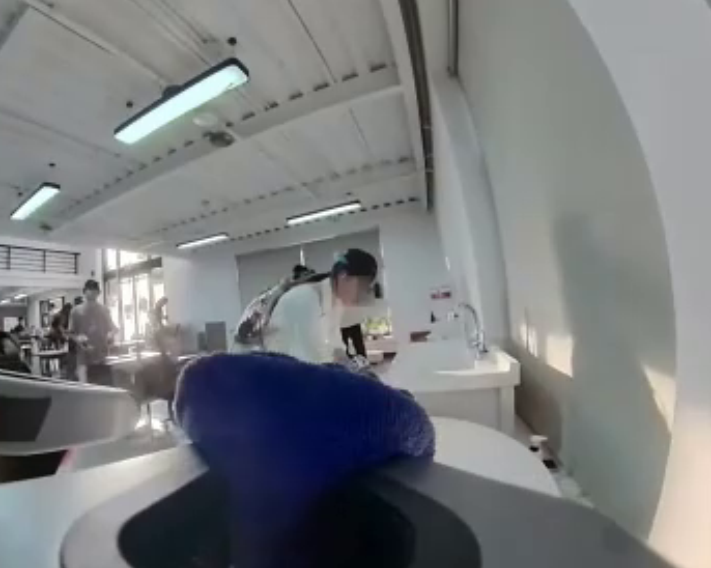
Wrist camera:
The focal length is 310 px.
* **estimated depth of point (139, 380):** 8.6 feet
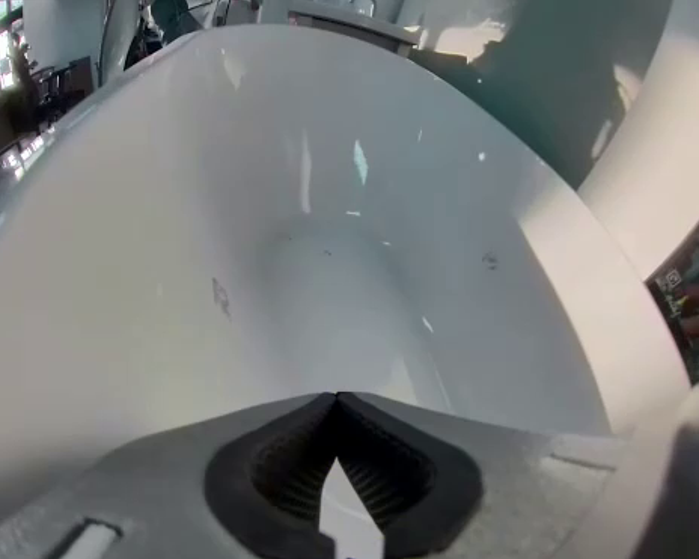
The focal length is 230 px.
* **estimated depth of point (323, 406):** 0.3 feet
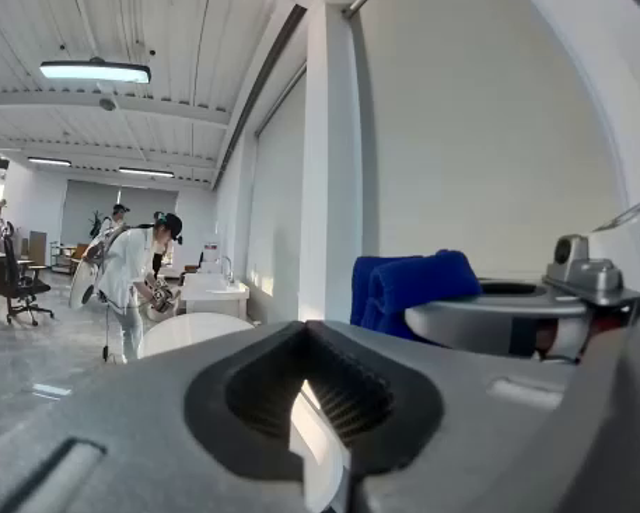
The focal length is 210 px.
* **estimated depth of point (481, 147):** 1.4 feet
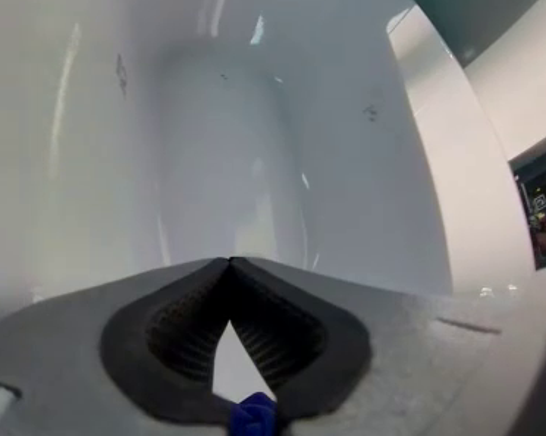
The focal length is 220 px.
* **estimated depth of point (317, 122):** 1.8 feet
